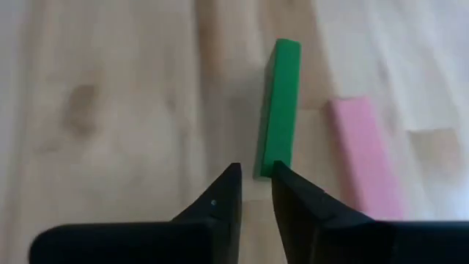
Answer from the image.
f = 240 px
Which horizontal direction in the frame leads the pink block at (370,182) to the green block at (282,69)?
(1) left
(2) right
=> (1) left
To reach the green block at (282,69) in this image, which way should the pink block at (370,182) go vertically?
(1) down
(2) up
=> (2) up
